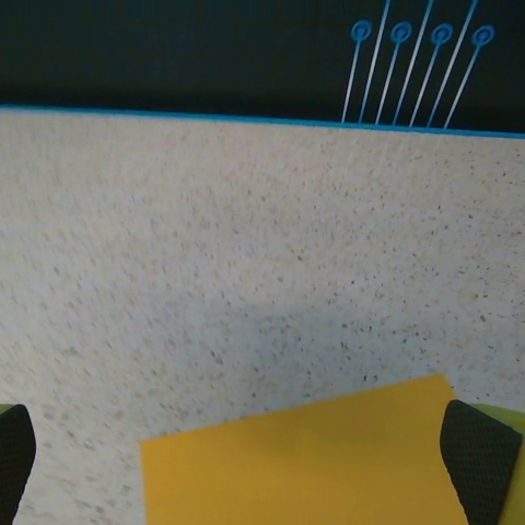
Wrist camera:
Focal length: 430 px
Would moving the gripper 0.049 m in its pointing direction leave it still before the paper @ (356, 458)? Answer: Yes.
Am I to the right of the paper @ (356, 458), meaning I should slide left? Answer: No.
